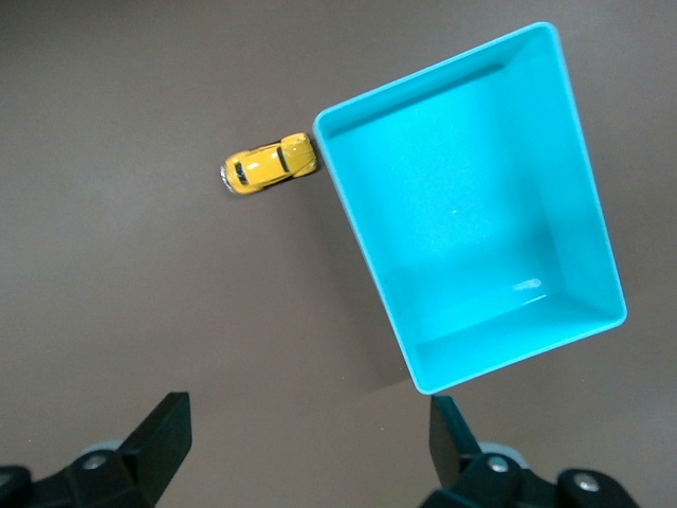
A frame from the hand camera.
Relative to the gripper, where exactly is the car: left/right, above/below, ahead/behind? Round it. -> 7 cm left; 13 cm up; 33 cm forward
